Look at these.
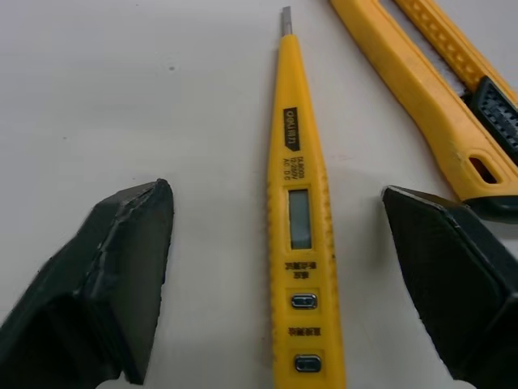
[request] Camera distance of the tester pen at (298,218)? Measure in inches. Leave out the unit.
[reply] 3.5
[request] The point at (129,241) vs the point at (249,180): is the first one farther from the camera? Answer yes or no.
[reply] no
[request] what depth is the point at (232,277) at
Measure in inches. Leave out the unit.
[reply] 3.6
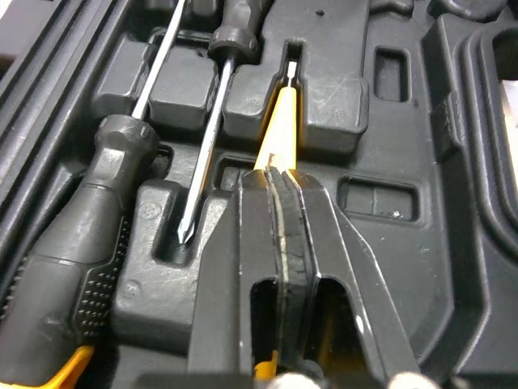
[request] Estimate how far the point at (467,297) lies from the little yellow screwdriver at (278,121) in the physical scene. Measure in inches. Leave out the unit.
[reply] 3.2
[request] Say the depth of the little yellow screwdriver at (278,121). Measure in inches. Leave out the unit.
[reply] 4.5
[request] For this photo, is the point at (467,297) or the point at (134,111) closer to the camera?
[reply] point at (467,297)
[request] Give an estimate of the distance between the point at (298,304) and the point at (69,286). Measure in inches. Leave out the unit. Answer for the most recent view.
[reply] 2.4
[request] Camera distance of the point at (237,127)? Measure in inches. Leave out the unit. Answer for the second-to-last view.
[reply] 4.3
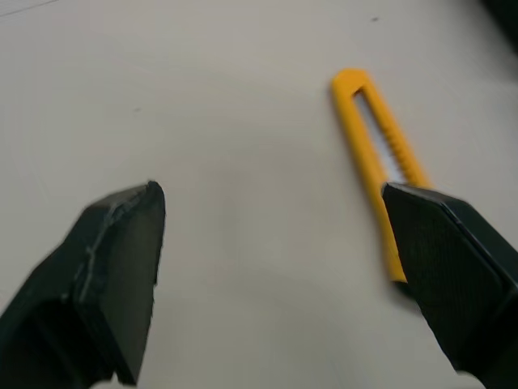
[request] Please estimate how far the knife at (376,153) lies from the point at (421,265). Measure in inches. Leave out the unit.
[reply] 4.1
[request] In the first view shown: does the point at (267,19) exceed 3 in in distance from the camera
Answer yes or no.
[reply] yes
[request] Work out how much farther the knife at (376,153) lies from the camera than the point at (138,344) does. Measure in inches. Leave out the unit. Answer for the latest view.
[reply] 4.0
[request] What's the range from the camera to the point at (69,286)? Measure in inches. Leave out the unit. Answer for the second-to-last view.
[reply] 3.2
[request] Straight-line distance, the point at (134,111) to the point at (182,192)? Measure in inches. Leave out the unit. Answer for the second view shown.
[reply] 1.5
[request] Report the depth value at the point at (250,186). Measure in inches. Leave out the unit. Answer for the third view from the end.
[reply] 4.0
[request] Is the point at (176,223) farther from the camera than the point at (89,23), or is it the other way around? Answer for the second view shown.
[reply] point at (89,23)
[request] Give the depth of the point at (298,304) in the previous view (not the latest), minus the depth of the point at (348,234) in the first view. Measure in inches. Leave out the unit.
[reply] -1.5
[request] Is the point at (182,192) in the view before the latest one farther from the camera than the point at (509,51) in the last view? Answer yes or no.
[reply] no
